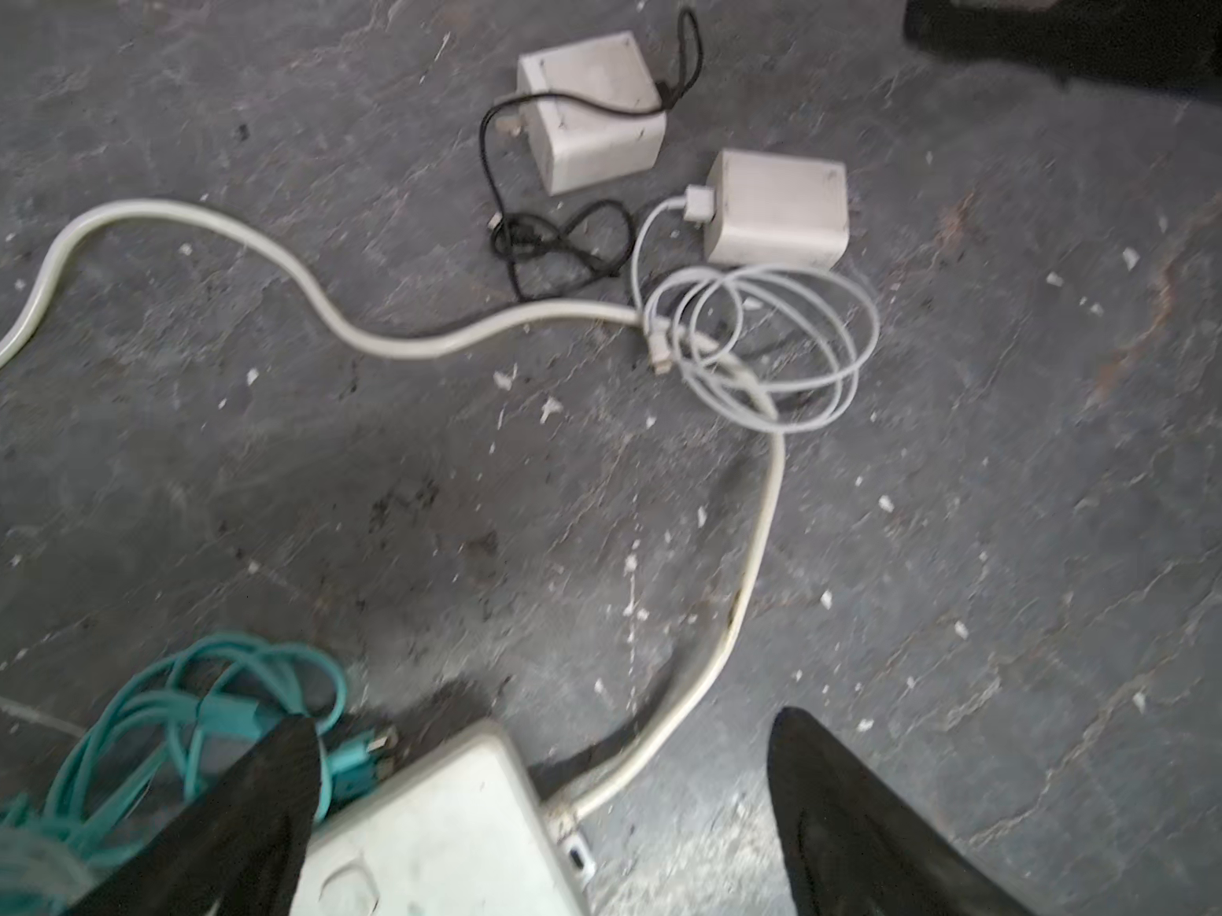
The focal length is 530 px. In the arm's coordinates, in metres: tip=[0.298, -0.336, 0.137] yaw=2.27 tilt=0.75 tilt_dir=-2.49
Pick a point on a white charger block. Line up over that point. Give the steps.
White charger block: at (784, 198)
Spot straight below the gripper: (527, 675)
Error right in the image ≈ 0.116 m
Error up in the image ≈ 0.191 m
Image right, in the arm's axes = (cos(yaw), sin(yaw)) = (cos(2.27), sin(2.27)) = (-0.644, 0.765)
Image up, in the arm's axes = (-sin(yaw), cos(yaw)) = (-0.765, -0.644)
Move = error right × image right + error up × image up = 0.116 × (-0.644, 0.765) + 0.191 × (-0.765, -0.644) = (-0.221, -0.034) m
Goal = tip + move = (0.298, -0.336) + (-0.221, -0.034) = (0.077, -0.370) m
Length of the move = √((-0.221)² + (-0.034)²) = 0.224 m
Already lined up (within 0.02 m)? 0.224 ≥ 0.02, so no
